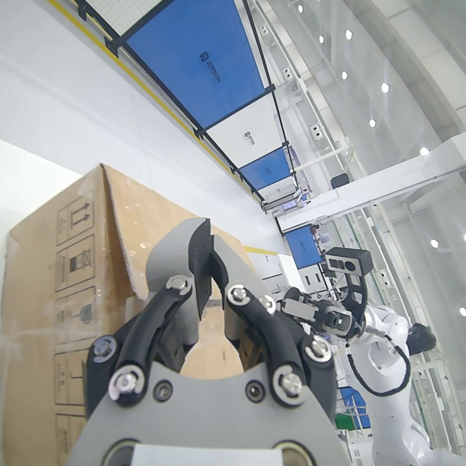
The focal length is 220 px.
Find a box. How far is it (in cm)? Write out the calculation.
Location: (47, 287)
Edges: (3, 415), (127, 177)
Span in the image = √((127 - 3)² + (415 - 177)²) = 268 px
Actual span ≈ 22.9 cm
Depth = focal length · actual span / span in the image = 220 · 22.9 / 268 = 18.8 cm
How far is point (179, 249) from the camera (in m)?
0.10
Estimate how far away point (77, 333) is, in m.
0.14
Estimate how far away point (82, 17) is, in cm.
151.5
